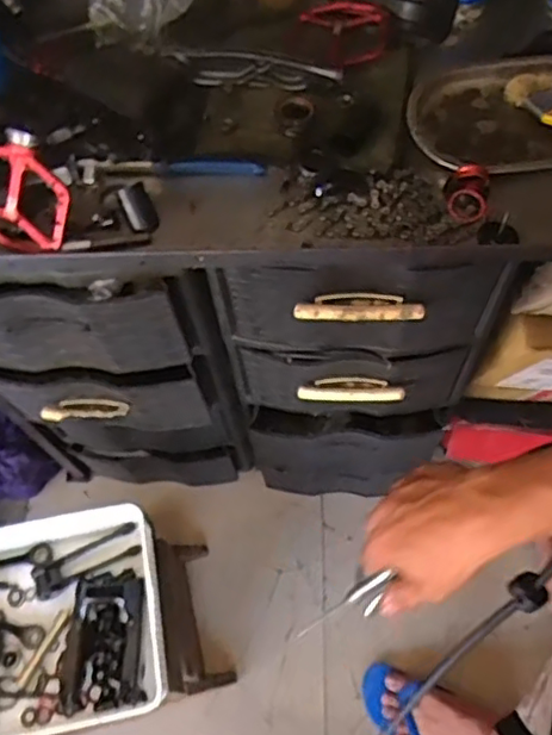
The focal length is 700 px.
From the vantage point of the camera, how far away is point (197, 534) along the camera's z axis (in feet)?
4.59

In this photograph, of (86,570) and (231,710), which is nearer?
(86,570)

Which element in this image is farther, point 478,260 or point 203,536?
point 203,536

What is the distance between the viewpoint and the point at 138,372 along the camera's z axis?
0.90 m

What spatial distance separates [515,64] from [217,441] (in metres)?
0.78

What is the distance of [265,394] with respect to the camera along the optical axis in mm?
1063

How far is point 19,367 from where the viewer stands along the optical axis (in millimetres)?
903

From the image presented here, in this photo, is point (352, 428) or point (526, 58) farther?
point (352, 428)

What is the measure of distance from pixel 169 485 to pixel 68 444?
0.23m

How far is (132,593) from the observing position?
3.134ft

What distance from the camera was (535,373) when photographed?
107.2cm

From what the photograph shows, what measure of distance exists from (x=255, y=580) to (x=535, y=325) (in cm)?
73.7

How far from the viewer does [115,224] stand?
0.70 meters

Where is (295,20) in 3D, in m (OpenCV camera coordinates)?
(0.023, -0.410, 0.793)

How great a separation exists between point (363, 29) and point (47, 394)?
2.046 ft

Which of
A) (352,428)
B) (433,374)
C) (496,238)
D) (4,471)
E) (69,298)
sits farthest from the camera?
(4,471)

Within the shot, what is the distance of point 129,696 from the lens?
3.060 ft

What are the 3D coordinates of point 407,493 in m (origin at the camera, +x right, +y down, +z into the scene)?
(0.101, 0.097, 0.554)

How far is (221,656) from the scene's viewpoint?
1344mm

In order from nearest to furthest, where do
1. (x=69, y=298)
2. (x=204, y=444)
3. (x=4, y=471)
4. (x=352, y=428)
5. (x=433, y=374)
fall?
(x=69, y=298)
(x=433, y=374)
(x=352, y=428)
(x=204, y=444)
(x=4, y=471)

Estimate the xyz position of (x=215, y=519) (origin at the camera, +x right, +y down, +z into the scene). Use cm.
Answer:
(-12.0, 29.7, 140.9)

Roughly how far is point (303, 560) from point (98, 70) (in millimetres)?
984

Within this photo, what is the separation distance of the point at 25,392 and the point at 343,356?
440 millimetres
